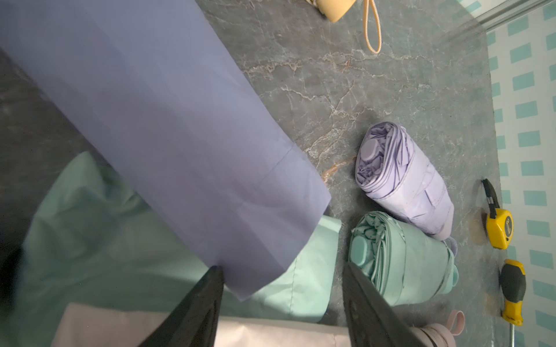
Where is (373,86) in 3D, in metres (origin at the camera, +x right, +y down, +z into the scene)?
(0.105, -0.086, 0.219)

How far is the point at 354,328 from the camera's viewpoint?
8.2 centimetres

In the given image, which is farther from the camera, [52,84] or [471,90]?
[471,90]

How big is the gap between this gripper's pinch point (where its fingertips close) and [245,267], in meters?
0.019

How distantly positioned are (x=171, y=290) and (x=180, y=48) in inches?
4.73

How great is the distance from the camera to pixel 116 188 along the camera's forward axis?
9.2 centimetres

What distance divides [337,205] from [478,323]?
375 mm

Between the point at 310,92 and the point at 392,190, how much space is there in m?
0.109

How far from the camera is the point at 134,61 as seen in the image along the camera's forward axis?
0.088 metres

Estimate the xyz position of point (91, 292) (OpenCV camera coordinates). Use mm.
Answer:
(-87, 53, 89)

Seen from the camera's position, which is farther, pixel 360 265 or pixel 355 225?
pixel 355 225

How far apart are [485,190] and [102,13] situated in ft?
1.812

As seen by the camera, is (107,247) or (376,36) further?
(376,36)

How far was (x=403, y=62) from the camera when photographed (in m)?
0.254

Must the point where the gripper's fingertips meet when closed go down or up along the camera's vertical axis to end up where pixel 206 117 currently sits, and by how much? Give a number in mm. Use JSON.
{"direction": "up", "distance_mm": 74}

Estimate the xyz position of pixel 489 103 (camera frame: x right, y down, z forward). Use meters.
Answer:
(0.460, -0.135, 0.428)

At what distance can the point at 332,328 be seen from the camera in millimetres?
137

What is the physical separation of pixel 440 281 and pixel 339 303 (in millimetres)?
112

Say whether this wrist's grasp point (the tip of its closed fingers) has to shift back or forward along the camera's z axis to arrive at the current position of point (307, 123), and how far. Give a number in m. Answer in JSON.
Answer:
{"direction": "forward", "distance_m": 0.072}

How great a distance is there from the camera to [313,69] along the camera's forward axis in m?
0.175

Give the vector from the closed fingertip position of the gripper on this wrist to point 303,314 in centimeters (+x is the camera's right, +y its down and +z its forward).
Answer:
(1.6, 4.8, 4.4)

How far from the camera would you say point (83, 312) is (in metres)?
0.075

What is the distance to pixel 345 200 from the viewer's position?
0.603 feet

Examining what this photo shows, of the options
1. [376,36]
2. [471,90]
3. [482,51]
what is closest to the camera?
[376,36]

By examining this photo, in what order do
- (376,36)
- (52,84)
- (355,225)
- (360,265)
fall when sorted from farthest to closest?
1. (376,36)
2. (355,225)
3. (360,265)
4. (52,84)

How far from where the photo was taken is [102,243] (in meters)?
0.092

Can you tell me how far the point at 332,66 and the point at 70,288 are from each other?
22.4 cm
